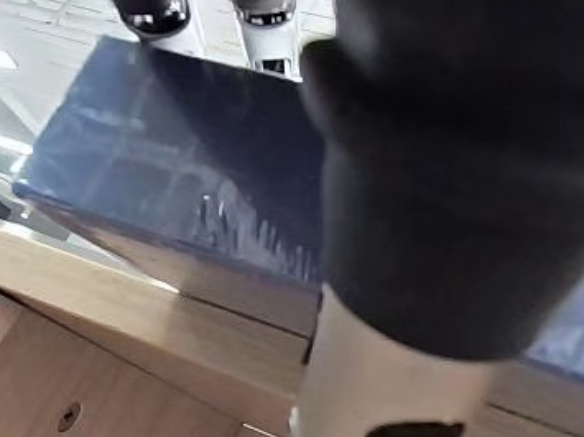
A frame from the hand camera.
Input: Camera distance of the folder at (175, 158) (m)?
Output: 0.112 m
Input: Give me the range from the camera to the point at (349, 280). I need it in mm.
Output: 69 mm
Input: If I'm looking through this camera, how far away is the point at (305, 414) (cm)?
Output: 8.3 cm
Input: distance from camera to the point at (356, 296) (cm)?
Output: 6.9 cm
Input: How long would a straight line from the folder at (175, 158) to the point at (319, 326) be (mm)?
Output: 53 mm
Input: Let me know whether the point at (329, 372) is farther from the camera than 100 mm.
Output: no
